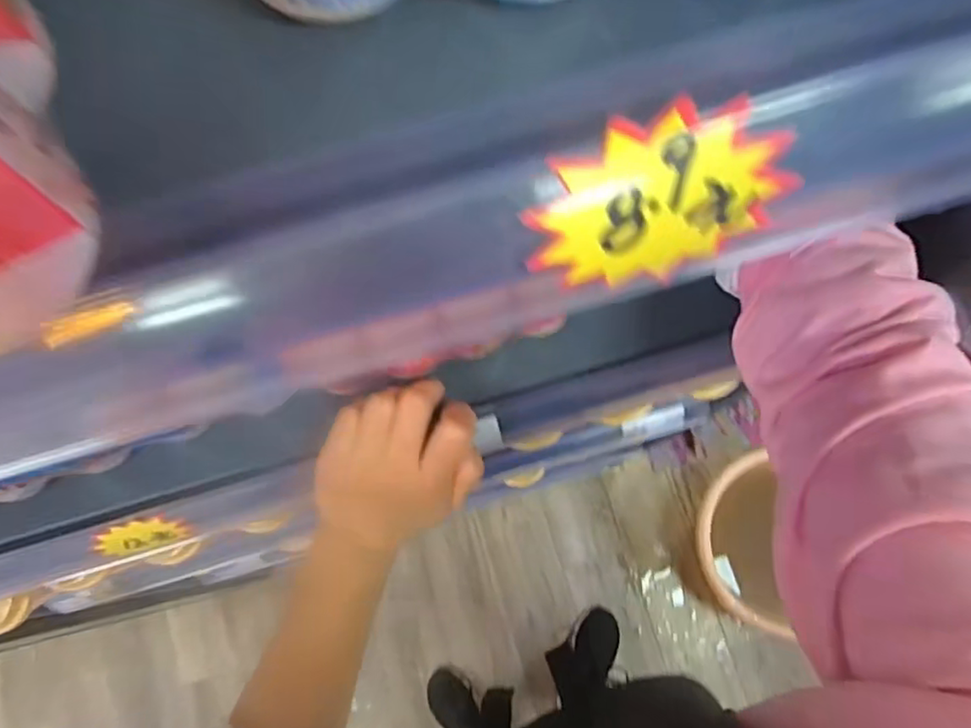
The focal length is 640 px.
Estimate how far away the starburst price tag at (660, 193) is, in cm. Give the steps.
Edges: (522, 222), (793, 134)
Physical size ≈ 6.7 cm
Apparent size = √((793 − 522)² + (222 − 134)²) = 285 px
Depth = focal length × physical size ÷ apparent size = 640 × 6.7 ÷ 285 = 15.0 cm
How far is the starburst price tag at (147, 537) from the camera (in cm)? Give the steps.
Edges: (93, 548), (187, 525)
Physical size ≈ 6.3 cm
Apparent size = √((187 − 93)² + (548 − 525)²) = 97 px
Depth = focal length × physical size ÷ apparent size = 640 × 6.3 ÷ 97 = 41.6 cm
